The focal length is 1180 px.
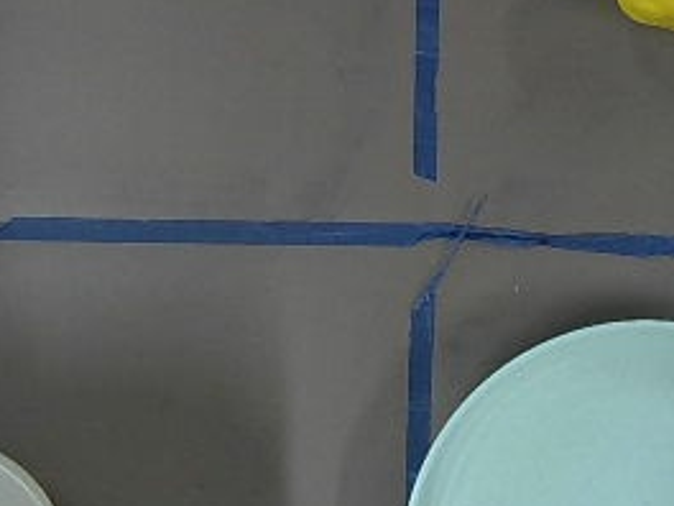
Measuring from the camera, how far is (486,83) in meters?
0.498

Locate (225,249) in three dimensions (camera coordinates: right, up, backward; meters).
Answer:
(-0.047, 0.002, -0.506)

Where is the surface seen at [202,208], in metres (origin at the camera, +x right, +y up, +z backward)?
(-0.057, 0.019, -0.503)

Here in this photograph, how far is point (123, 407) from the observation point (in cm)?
51.3

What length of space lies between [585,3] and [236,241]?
7.09 inches

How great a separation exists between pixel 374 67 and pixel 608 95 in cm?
10.1

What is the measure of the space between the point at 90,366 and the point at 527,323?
188mm

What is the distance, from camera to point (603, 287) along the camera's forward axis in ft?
1.673

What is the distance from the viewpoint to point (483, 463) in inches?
20.07

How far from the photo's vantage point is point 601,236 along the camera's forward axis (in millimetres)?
506

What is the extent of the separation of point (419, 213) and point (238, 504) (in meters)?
0.147

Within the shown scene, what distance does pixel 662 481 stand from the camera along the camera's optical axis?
0.516 m

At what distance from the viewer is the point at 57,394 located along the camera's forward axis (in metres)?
0.512

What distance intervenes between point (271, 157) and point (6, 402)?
154 millimetres

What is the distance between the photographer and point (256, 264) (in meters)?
0.507

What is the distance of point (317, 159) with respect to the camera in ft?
1.644

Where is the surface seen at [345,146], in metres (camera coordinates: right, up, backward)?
(0.004, 0.045, -0.501)

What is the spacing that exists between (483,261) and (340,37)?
114 millimetres
